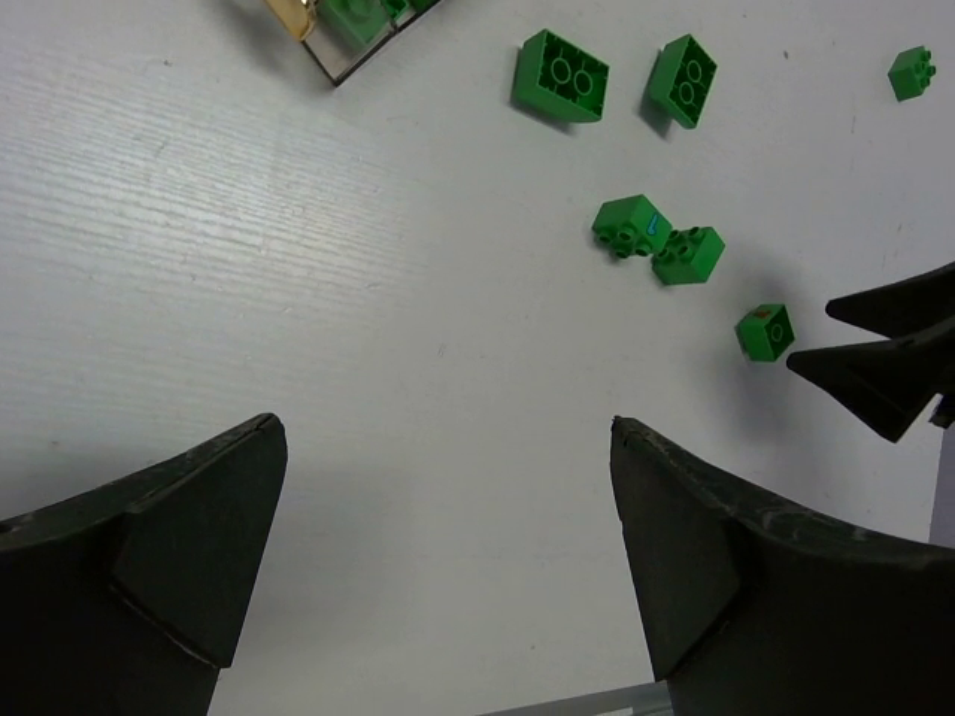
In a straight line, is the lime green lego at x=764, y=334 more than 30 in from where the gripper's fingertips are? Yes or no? no
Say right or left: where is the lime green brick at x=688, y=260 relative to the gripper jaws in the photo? right
